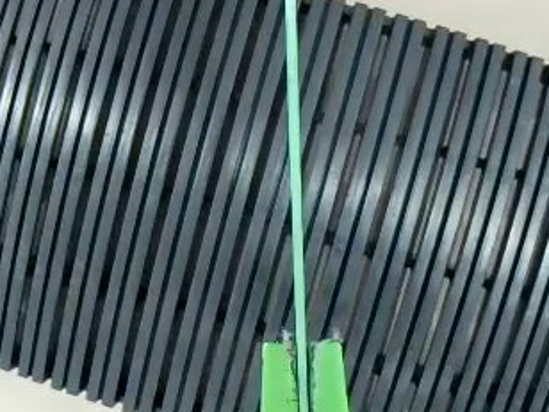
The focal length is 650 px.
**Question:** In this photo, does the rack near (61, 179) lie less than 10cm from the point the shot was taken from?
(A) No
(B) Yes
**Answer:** A

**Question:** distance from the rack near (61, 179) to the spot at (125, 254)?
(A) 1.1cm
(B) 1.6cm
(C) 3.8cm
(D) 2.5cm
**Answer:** C

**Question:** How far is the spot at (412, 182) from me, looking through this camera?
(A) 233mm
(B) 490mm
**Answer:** A

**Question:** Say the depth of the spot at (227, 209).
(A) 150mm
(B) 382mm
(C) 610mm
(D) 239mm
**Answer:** D

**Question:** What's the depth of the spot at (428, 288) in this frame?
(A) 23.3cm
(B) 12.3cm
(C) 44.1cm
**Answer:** A

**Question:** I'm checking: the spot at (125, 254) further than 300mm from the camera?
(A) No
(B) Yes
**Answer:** A

